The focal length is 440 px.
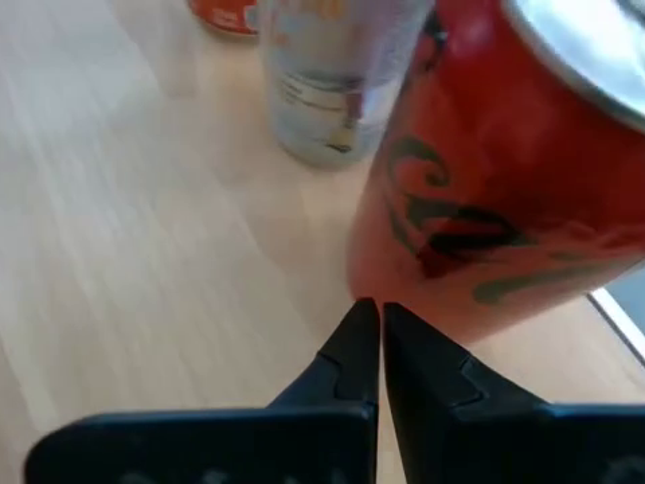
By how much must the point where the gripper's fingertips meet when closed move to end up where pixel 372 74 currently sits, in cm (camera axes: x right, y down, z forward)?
(-0.1, -7.3, 3.3)

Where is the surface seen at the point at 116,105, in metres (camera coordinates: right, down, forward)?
(-0.093, -0.061, 0.202)

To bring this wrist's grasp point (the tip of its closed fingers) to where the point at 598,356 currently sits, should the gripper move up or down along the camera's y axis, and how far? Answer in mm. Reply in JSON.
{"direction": "down", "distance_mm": 29}

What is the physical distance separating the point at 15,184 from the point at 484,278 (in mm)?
186

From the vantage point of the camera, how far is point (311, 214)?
18.8cm

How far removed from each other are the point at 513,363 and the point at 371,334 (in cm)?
11.4

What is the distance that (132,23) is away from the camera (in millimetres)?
221

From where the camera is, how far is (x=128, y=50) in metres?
0.214

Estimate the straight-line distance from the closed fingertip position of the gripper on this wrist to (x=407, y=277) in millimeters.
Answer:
11

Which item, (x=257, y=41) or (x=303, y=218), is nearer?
(x=303, y=218)

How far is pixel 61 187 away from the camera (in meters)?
0.184

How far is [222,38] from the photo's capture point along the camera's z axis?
0.220 meters

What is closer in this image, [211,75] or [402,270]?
[402,270]

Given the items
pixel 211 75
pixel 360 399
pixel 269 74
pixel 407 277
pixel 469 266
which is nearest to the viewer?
pixel 360 399

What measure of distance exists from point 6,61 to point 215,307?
0.504ft

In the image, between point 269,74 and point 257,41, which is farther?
point 257,41

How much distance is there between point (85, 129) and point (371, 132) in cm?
12.5

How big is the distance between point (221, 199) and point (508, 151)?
0.470 feet

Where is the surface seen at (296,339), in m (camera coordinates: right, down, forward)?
(-0.010, 0.037, 0.167)

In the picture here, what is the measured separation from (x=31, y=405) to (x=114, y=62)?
5.98 inches

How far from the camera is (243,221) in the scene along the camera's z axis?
184mm

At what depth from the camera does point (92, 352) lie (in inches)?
6.29

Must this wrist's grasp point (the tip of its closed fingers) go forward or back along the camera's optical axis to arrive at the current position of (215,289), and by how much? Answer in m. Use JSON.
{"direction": "forward", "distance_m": 0.064}

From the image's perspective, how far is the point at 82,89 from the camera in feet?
0.667

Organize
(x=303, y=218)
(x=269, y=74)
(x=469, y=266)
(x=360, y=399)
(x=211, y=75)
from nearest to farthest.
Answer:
(x=360, y=399)
(x=469, y=266)
(x=269, y=74)
(x=303, y=218)
(x=211, y=75)

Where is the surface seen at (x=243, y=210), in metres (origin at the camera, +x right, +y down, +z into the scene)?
(-0.033, -0.013, 0.186)

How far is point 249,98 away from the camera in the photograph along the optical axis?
20.8 centimetres
